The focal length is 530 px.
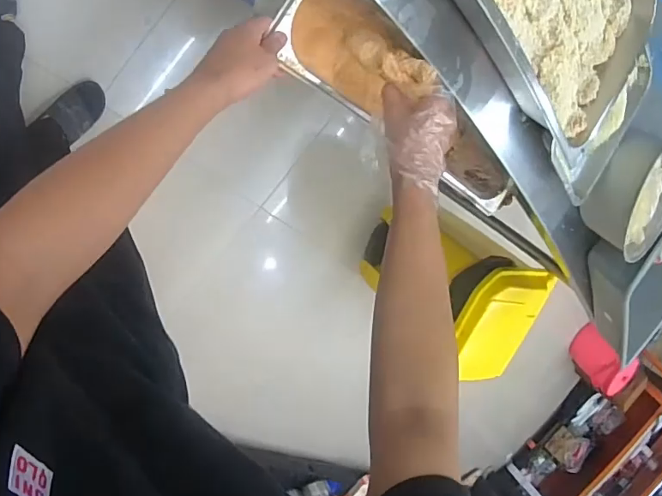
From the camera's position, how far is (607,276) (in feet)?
3.318

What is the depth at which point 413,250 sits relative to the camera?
0.519m

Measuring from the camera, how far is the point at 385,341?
0.485 metres

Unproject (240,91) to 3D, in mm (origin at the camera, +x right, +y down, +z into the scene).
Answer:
(-76, -135, 437)

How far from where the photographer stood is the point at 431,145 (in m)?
0.545

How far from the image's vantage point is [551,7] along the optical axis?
21.71 inches

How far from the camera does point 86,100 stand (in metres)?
1.146

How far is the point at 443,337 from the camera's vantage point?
18.87 inches

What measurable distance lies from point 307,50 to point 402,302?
41.4 centimetres

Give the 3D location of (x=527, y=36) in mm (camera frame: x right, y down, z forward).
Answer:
(242, -237, 554)

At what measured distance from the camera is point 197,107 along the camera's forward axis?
405 mm

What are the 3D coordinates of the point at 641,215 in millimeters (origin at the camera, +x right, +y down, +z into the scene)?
(568, -49, 834)

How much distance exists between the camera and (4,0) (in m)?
0.911
